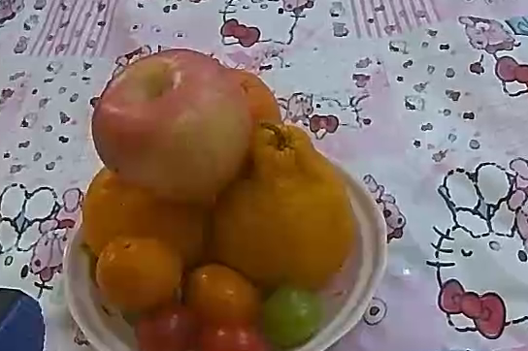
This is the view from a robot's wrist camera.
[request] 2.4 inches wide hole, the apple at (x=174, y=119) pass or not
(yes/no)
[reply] No.
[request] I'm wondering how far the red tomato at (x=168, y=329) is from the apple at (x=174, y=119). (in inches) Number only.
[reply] 4.4
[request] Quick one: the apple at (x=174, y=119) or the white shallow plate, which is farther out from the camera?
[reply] white shallow plate
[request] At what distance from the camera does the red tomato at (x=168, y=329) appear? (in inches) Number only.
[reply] 11.6
